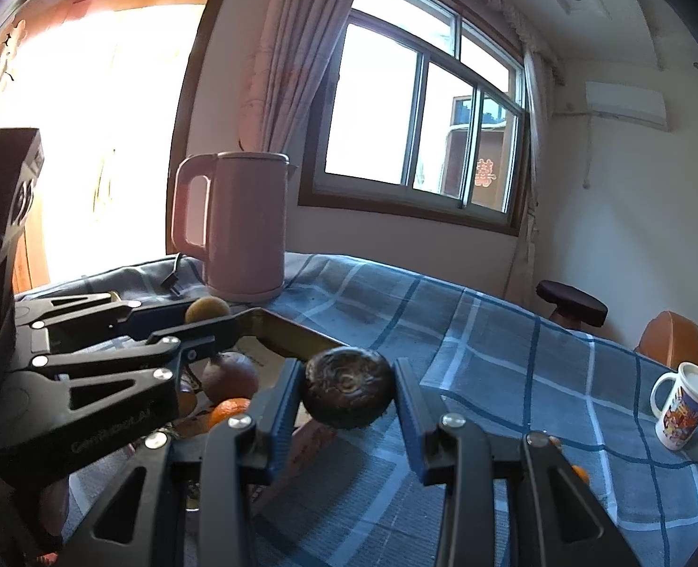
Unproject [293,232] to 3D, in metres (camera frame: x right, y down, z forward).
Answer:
(-0.238, -0.219, 1.210)

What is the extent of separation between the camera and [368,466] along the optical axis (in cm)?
18.1

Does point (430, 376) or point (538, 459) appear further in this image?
point (430, 376)

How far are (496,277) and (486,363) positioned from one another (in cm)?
208.8

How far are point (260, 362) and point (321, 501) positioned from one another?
0.167 meters

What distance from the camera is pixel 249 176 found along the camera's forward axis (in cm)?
37.8

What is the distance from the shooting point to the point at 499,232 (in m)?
1.981

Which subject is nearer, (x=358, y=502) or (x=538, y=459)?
(x=538, y=459)

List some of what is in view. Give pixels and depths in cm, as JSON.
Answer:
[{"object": "worktop", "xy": [518, 371], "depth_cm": 31.0}]

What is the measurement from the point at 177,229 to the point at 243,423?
413 mm

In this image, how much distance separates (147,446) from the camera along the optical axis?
5.8 cm

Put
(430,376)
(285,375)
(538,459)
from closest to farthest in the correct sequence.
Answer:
(538,459) → (285,375) → (430,376)

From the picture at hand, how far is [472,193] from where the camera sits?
74.36 inches

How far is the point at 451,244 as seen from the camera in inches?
68.38

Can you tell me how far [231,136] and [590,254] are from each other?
2603 mm

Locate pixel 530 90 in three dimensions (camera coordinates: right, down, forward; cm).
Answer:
(143.6, -153.5, 154.7)

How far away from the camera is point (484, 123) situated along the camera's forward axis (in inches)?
67.73

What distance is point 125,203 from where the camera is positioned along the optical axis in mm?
916
